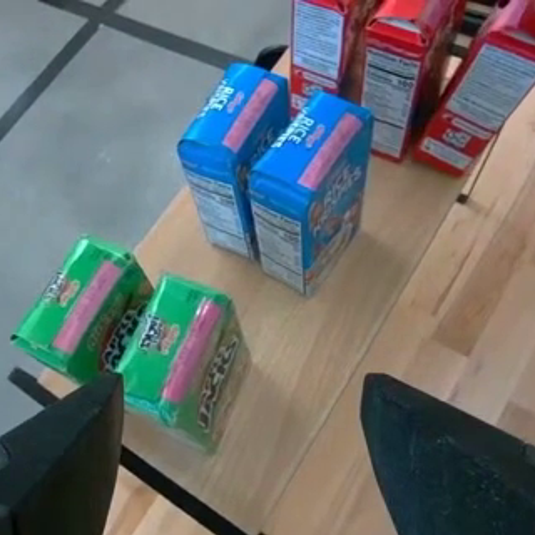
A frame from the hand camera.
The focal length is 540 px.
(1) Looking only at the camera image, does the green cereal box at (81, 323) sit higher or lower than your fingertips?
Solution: Higher
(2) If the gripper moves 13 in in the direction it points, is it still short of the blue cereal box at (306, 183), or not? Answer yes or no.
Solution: No
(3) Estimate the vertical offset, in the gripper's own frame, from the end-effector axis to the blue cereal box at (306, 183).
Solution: Up: 0.7 in
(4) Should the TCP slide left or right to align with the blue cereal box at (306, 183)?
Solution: Right
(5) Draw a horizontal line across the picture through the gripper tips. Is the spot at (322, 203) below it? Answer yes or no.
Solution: No
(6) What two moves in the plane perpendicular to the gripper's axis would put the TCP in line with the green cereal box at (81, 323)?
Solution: Left: 2.9 in, down: 2.1 in
